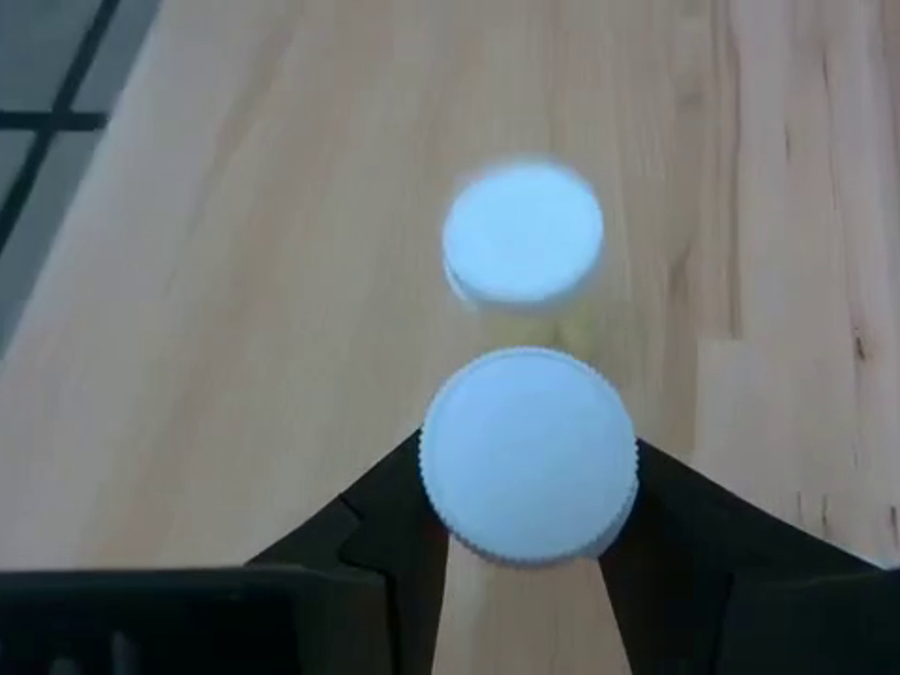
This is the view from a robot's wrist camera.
width of the white cap seen at (525,432): 2.6 cm
the white cap seen at (525,432) z distance from camera: 7.4 cm
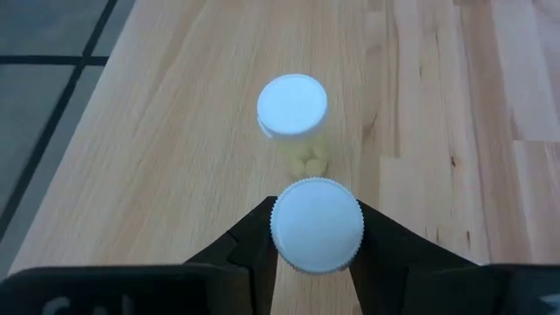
the white cap seen at (316,218) z distance from camera: 7.6 cm
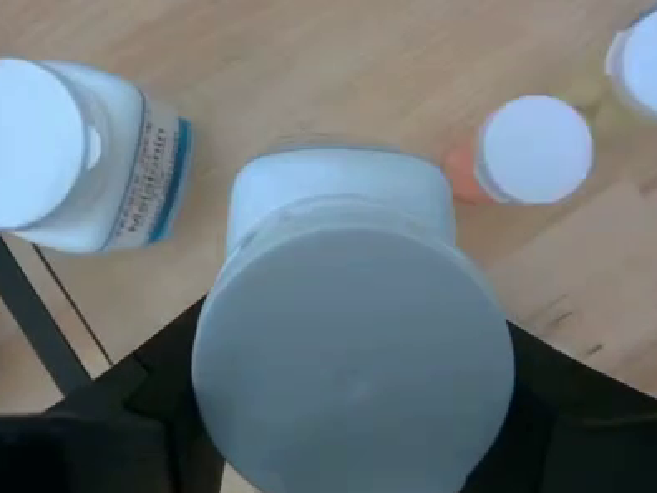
the white bottle seen at (58,155) z distance from camera: 11.9 cm
